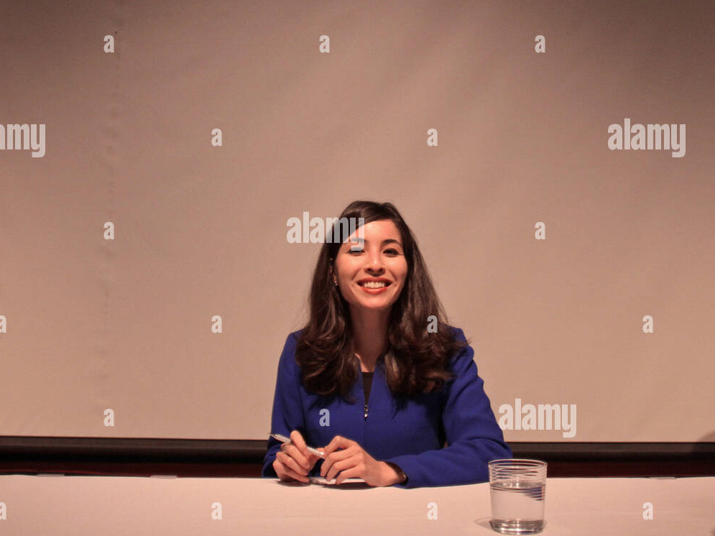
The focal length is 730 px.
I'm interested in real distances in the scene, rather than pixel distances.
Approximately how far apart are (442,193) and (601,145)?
2.28 ft

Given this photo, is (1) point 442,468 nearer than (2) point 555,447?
Yes

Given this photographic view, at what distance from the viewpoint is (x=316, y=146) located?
10.1ft

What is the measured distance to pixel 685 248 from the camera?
312cm

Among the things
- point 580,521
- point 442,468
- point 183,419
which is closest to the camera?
point 580,521

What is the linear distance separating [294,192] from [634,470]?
1.78 meters

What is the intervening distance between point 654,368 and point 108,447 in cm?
227

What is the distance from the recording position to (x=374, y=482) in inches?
50.9

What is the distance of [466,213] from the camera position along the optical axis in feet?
10.1

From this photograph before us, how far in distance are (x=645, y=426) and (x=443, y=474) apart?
200cm

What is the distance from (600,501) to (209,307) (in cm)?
210

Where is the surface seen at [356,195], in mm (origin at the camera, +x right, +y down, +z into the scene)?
(-4, -305, 3054)

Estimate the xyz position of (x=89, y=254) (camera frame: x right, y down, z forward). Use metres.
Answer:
(-1.11, -0.06, 2.99)

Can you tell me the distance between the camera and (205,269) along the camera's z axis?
3.02 meters

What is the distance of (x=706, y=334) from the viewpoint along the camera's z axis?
3115 mm

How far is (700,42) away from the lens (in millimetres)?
3157

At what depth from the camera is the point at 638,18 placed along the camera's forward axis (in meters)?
3.13

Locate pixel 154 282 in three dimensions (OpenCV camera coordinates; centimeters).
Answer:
(-84, 6, 300)

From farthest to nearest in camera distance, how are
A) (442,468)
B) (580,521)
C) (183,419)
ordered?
(183,419), (442,468), (580,521)

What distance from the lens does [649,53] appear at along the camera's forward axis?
3132 millimetres

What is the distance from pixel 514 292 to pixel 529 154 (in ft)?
1.91

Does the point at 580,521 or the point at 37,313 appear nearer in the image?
the point at 580,521

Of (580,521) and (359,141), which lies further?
(359,141)
